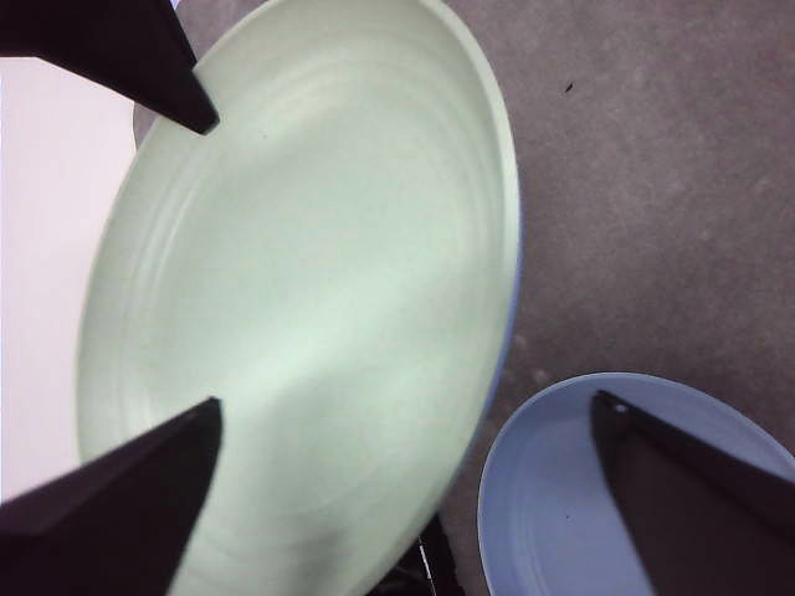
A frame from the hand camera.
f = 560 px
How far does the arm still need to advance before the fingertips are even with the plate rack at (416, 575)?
roughly 8 inches

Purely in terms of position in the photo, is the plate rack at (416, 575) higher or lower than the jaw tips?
lower

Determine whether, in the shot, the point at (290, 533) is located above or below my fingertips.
below

